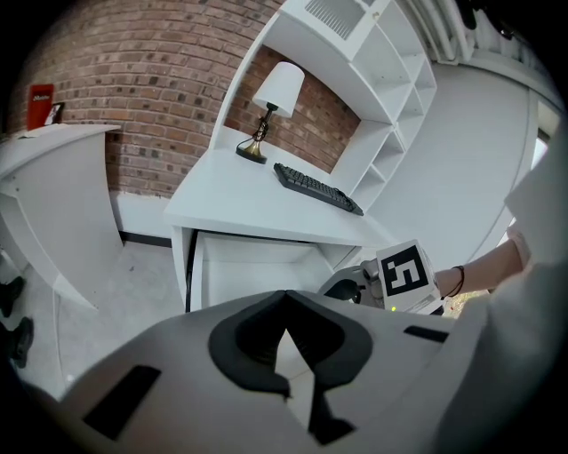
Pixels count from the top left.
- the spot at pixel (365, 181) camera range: 86.7 cm.
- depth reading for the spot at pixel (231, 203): 17.5 cm.
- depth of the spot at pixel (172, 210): 11.1 cm.
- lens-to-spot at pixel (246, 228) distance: 15.4 cm.
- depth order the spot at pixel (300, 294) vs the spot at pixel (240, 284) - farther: The spot at pixel (240, 284).
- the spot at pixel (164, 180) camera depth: 58.2 cm.
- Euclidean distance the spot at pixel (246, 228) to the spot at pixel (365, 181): 101.7 cm.
